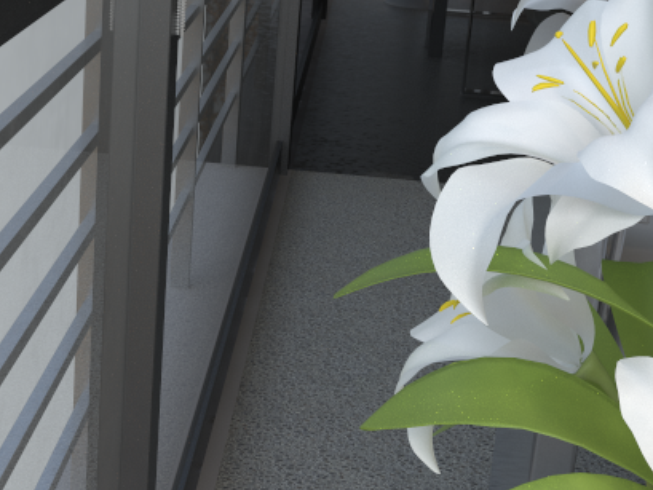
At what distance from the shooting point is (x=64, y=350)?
2359mm

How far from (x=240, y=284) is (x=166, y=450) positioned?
22.3 inches

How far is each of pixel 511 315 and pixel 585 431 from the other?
3.6 inches

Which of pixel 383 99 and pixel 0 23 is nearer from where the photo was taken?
pixel 0 23

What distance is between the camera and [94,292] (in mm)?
2217

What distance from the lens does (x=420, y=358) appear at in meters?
0.88

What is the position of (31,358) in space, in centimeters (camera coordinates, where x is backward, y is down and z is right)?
(-131, 11, -28)

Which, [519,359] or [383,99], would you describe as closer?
[519,359]

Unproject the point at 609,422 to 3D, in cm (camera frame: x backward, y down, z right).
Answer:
(-75, 9, 15)

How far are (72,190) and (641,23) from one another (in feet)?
2.56

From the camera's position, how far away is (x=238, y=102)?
11.9ft

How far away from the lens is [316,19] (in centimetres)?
405

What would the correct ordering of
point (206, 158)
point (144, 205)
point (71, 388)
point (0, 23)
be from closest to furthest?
point (0, 23) < point (71, 388) < point (144, 205) < point (206, 158)

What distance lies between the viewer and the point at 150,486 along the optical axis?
157 centimetres

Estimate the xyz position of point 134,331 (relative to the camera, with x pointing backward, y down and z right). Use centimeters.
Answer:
(-149, 9, -20)

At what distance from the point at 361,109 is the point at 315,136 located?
159 mm

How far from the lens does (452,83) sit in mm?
4094

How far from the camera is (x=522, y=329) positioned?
0.81 metres

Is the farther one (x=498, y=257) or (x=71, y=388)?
(x=71, y=388)

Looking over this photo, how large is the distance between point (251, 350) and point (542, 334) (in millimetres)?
2122

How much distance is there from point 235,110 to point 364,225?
48 cm

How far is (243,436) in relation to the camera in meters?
2.55

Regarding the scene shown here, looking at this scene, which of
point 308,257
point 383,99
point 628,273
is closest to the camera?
point 628,273
